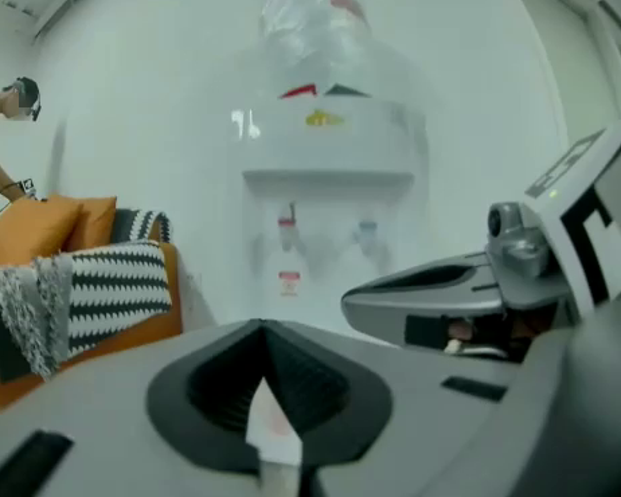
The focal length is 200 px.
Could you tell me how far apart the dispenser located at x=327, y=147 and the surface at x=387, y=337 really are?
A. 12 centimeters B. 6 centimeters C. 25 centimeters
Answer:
C
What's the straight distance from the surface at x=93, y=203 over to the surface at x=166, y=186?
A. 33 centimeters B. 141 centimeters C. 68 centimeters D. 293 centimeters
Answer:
A
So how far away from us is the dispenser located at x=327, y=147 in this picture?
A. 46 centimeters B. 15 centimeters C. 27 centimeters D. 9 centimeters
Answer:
C
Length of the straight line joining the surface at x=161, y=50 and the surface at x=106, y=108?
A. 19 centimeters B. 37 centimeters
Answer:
B
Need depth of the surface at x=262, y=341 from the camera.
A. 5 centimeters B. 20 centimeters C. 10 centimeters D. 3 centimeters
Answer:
C
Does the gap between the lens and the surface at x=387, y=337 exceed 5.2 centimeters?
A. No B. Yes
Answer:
B
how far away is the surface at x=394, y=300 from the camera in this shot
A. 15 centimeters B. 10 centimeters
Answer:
B
